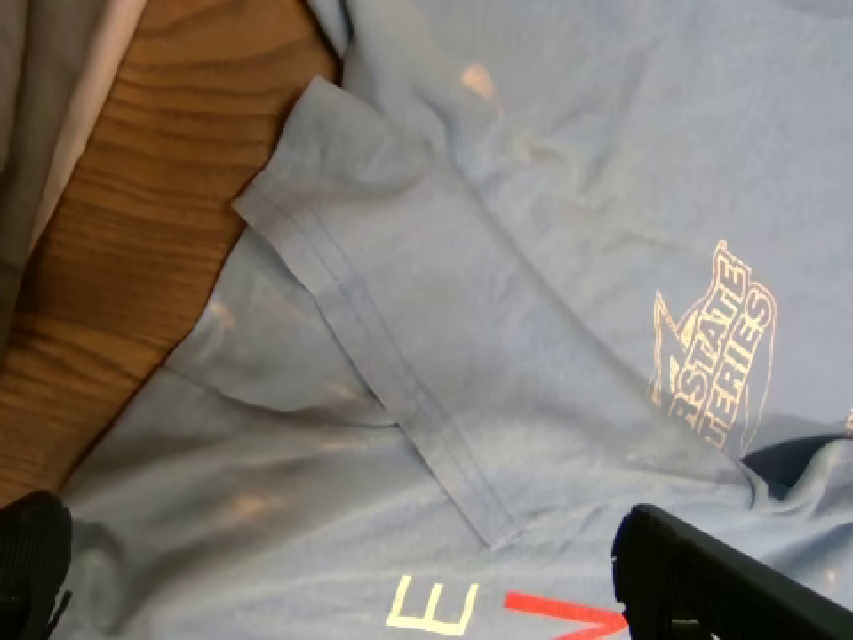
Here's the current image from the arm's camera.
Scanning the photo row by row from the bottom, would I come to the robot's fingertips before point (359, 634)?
No.
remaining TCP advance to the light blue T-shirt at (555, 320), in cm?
12.6 cm.
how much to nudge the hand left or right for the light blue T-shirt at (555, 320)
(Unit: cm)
Right: 7.9 cm.
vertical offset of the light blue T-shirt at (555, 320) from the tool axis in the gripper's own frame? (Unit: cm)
Down: 2.3 cm.
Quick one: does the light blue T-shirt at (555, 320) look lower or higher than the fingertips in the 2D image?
Higher.
